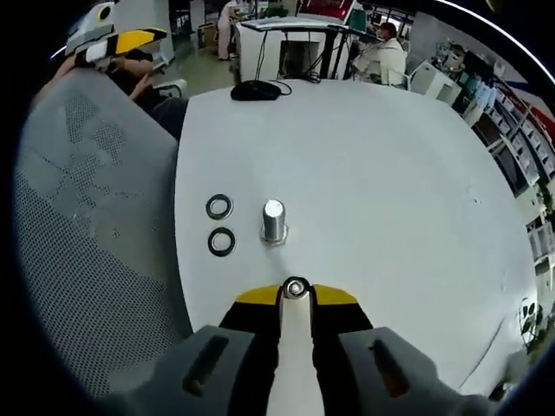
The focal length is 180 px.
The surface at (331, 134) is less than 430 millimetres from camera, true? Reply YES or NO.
YES
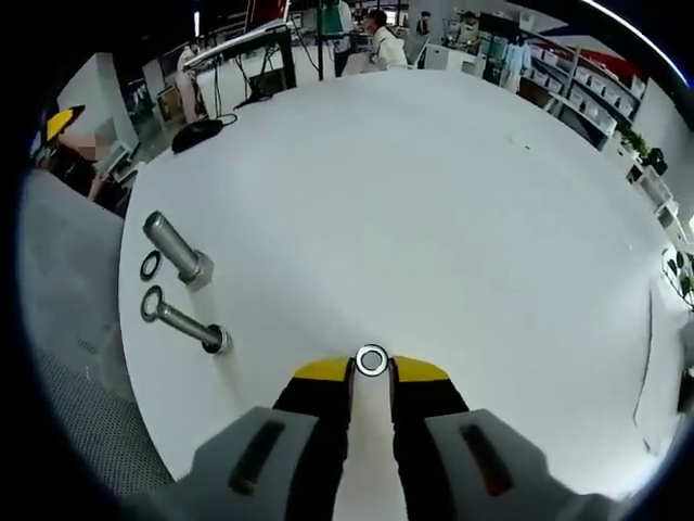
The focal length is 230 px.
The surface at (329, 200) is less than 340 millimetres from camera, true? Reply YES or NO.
YES
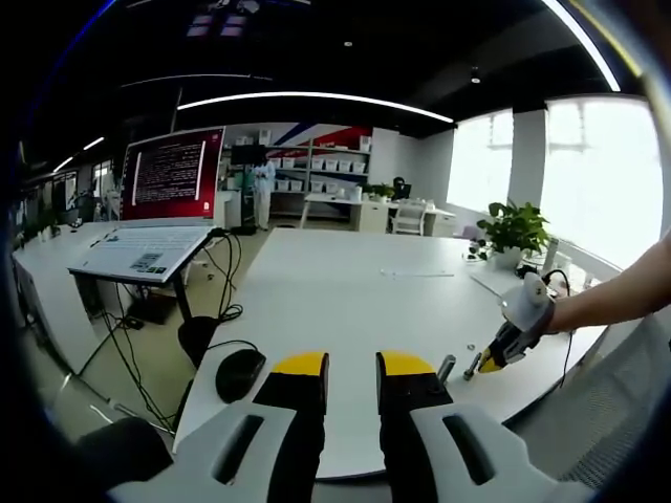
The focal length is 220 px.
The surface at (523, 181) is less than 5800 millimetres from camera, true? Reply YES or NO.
YES
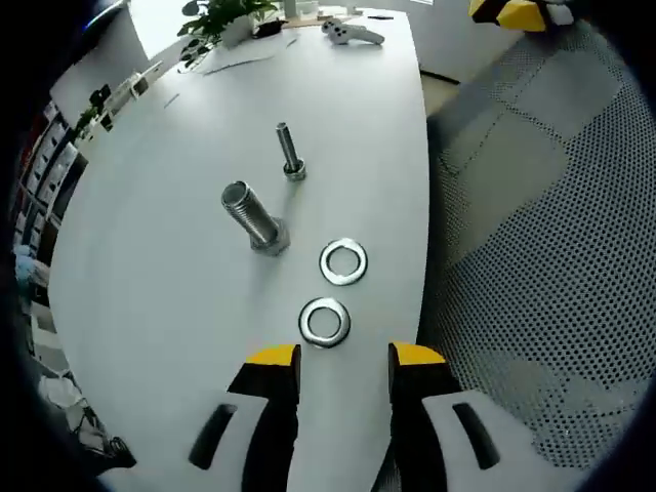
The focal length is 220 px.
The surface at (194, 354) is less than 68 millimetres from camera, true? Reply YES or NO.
NO
